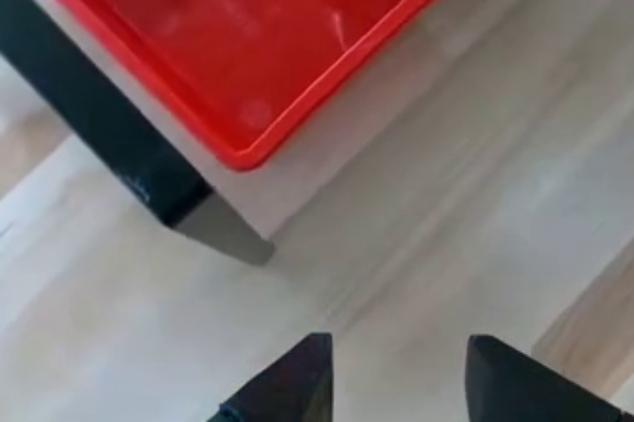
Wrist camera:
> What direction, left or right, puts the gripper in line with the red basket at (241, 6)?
left
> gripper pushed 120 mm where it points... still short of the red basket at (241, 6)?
Yes
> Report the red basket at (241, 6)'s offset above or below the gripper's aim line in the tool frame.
Up 68 mm
